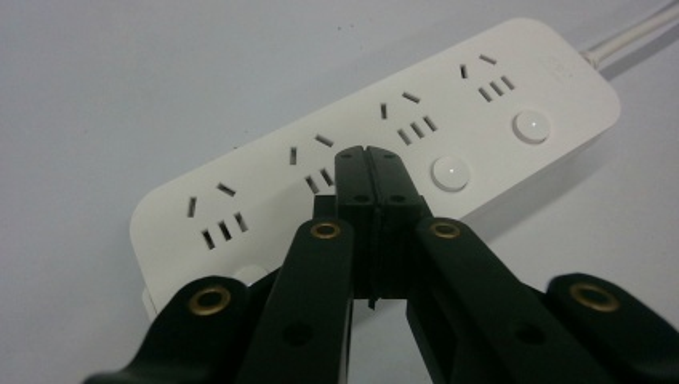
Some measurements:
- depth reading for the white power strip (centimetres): 15
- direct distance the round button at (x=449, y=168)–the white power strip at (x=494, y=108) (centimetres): 4
